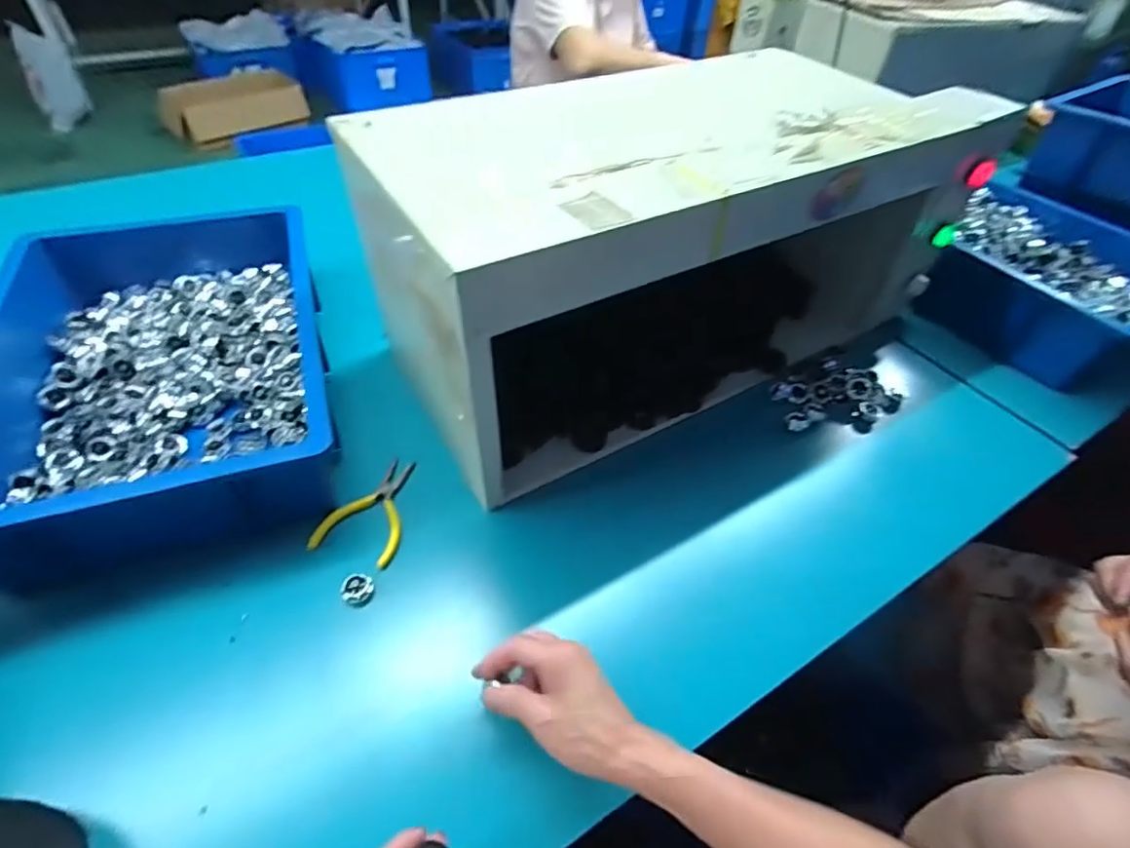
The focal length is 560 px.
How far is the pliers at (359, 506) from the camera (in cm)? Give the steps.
Edge pixels: (412, 461), (381, 570)
True size across the view ≈ 11.3 cm
Size in the image = √((412 − 381)² + (570 − 461)²) = 113 px
Depth = focal length × true size ÷ size in the image = 560 × 11.3 ÷ 113 = 56.0 cm
